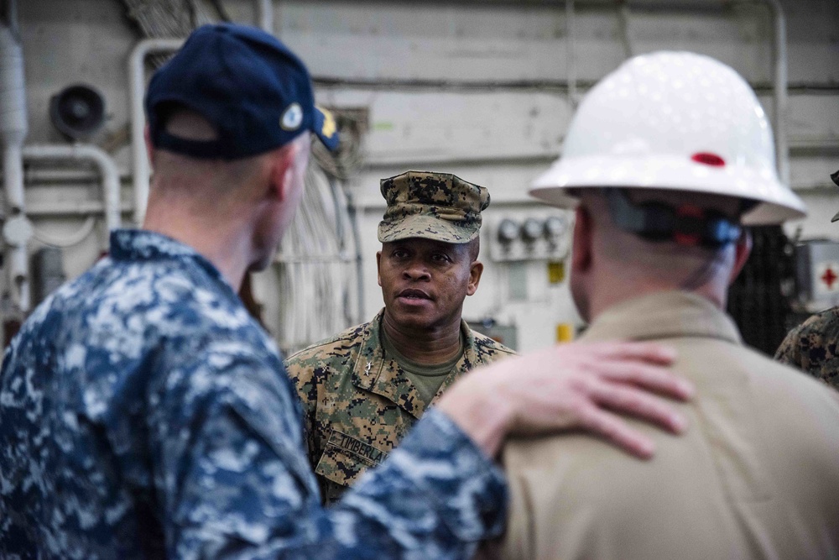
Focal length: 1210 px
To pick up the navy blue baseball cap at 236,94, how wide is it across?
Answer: 0.15 meters.
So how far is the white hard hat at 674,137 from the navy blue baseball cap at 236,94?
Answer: 0.50 meters.
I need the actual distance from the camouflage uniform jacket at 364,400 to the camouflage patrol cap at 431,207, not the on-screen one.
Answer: 0.37 meters.
